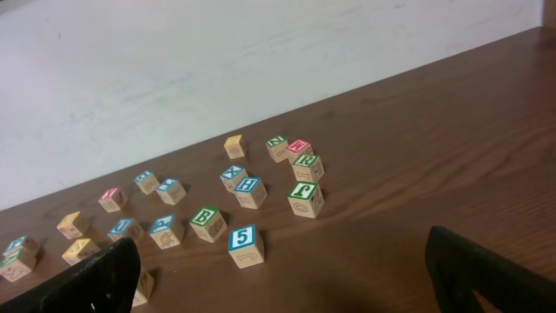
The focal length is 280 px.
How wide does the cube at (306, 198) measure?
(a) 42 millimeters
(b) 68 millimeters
a
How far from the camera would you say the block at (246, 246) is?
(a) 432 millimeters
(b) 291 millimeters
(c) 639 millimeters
b
